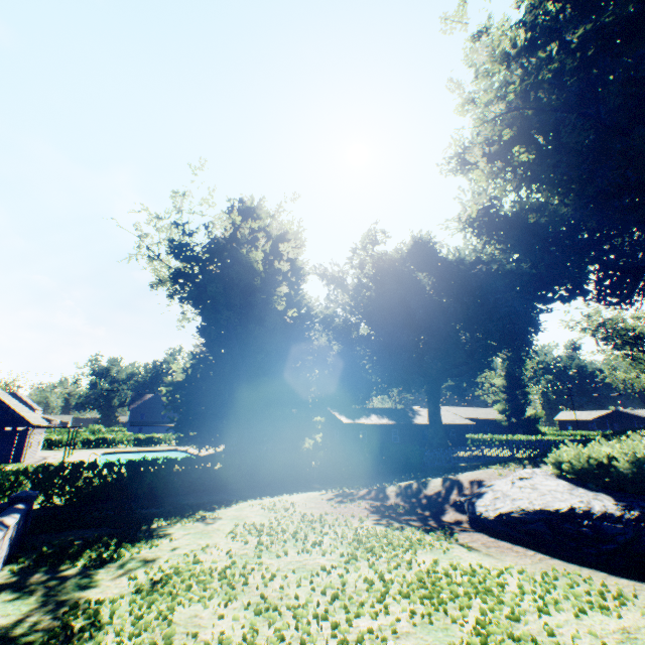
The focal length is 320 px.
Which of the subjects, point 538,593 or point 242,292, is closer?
point 538,593

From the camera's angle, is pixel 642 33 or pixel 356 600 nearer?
pixel 356 600

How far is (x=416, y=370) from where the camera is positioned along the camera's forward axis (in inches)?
1489

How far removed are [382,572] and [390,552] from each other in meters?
1.17

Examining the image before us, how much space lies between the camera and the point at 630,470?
285 inches

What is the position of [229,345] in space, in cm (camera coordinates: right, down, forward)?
(-721, 175, 2495)

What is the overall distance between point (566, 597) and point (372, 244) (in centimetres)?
4013

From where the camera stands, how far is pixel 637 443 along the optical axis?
7250mm

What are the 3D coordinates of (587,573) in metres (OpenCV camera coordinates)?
(4.82, 4.58, 5.87)

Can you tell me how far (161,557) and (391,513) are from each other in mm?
6369

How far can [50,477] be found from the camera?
47.6 ft

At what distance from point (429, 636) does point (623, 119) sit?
77.6ft

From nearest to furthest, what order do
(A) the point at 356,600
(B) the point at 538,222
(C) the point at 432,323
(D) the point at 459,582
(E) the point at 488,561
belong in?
(A) the point at 356,600
(D) the point at 459,582
(E) the point at 488,561
(B) the point at 538,222
(C) the point at 432,323

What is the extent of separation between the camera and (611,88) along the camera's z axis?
547 inches

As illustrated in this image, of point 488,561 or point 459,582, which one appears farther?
point 488,561

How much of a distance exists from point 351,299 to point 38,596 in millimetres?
39444

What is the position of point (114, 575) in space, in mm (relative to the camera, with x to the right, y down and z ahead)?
(-3700, 4507, 5734)

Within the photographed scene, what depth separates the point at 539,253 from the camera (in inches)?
906

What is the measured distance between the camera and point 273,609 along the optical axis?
4.71 metres

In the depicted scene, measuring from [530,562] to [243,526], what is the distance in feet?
21.6

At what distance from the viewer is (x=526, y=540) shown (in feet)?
24.3

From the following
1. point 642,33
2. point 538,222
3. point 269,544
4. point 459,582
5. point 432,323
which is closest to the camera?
point 459,582

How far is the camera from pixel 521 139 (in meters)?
18.9
